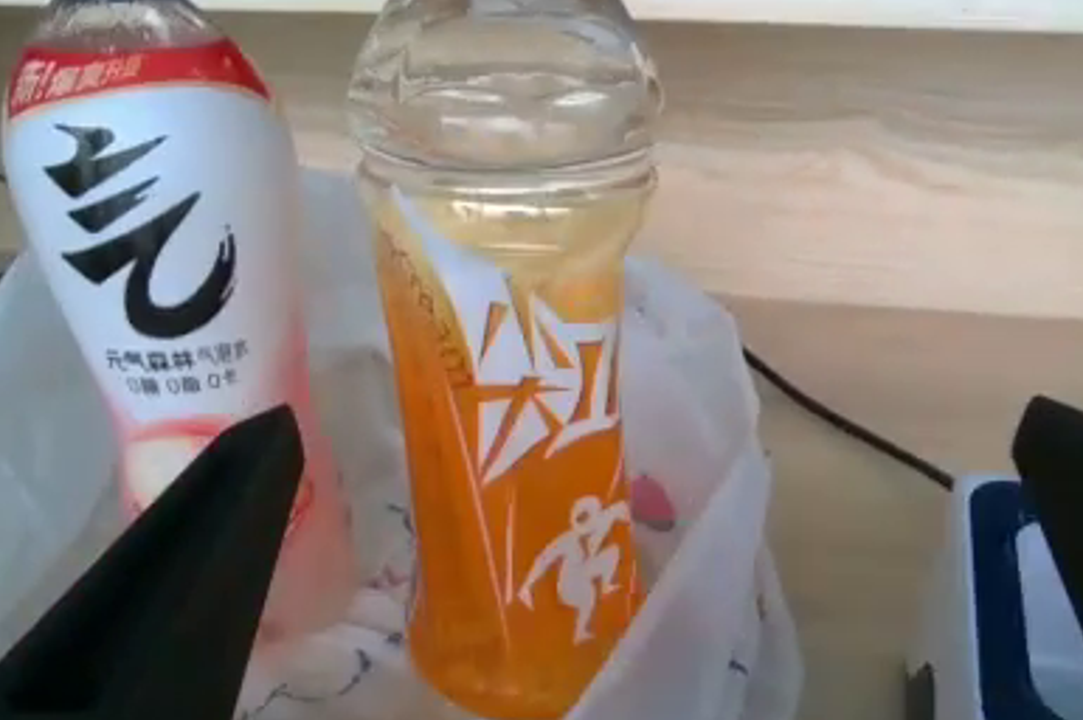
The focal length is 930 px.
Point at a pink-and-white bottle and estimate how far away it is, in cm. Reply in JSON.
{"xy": [147, 156], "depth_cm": 20.3}
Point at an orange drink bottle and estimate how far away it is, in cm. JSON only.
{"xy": [504, 85], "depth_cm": 16.6}
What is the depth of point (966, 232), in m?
0.502
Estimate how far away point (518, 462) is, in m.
0.204
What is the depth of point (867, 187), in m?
0.496
